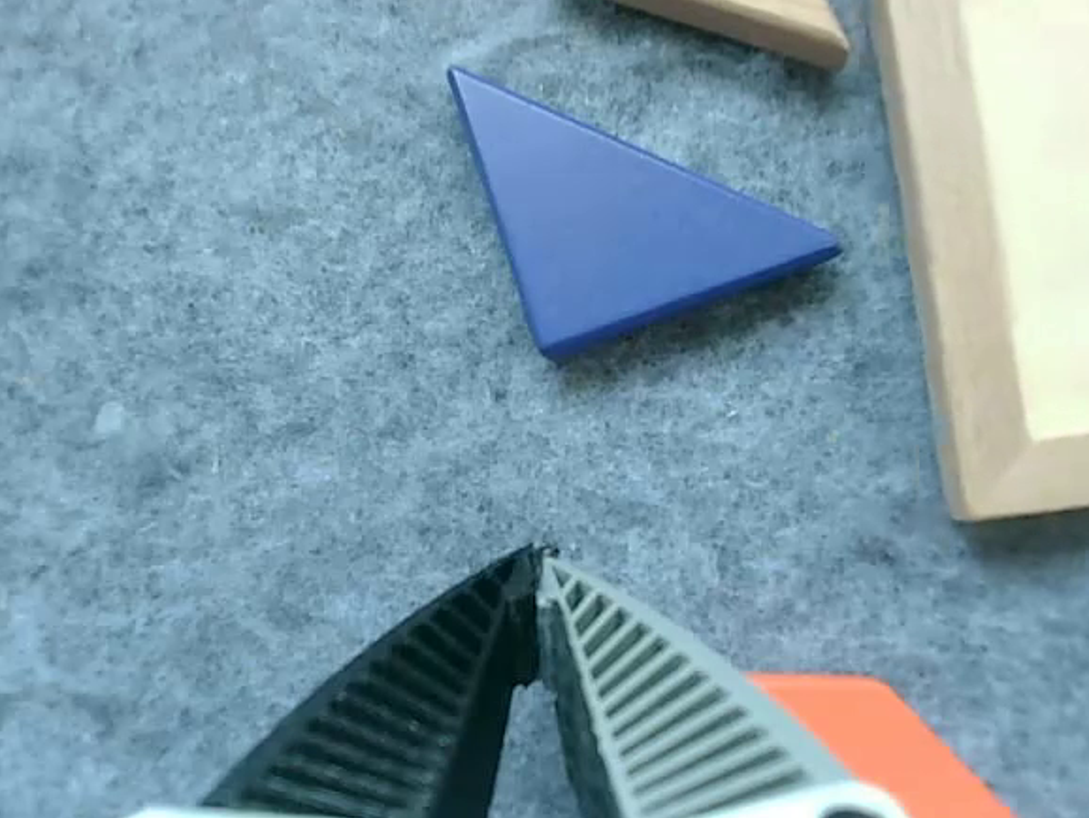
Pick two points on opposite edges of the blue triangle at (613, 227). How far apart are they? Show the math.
True span ≈ 3.3 cm
Endpoints: (556, 358), (647, 153)
Apparent span = √((647 − 556)² + (358 − 153)²) = 224 px
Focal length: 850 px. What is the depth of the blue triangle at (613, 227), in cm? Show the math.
Depth = focal length × true span ÷ apparent span = 850 × 3.3 ÷ 224 = 12.5 cm
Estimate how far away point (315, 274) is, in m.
0.140
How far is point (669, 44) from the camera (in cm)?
13.4
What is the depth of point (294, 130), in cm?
14.1
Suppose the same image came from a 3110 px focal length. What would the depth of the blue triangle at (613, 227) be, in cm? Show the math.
Depth = focal length × true span ÷ apparent span = 3110 × 3.3 ÷ 224 = 45.8 cm
